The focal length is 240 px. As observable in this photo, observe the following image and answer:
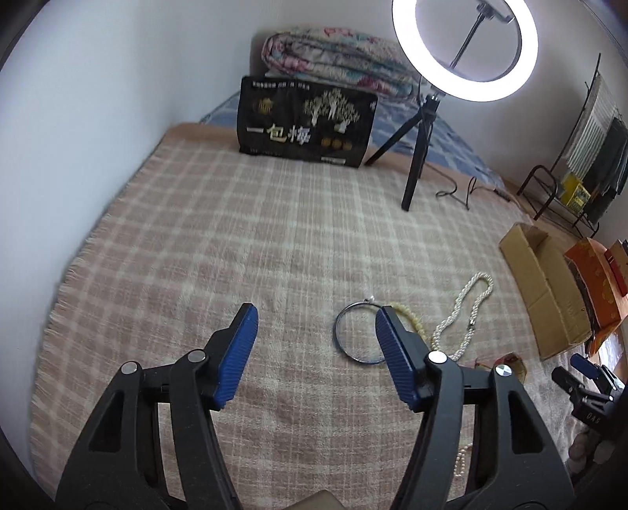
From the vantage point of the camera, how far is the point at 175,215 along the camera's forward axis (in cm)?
28.5

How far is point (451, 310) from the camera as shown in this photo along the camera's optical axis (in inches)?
10.57

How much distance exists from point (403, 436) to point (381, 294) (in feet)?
0.534

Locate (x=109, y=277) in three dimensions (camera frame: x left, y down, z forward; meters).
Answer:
(0.238, 0.035, 0.204)

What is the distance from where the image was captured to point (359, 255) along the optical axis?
0.302 m

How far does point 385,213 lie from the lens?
370mm

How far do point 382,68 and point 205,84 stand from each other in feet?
2.475

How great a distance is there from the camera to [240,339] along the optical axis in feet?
0.287

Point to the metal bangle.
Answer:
(355,334)

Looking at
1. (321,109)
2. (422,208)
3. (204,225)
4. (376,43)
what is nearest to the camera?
(204,225)

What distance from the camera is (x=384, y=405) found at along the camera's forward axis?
18.7 cm

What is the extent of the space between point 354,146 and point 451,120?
1.532 metres

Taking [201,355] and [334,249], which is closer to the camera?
[201,355]

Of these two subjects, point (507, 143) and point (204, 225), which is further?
point (507, 143)

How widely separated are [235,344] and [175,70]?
0.548m

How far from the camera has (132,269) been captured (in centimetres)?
22.0

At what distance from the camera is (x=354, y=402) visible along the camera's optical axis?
18.6cm

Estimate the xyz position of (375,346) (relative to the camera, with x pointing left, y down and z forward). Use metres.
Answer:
(-0.061, 0.100, 0.225)
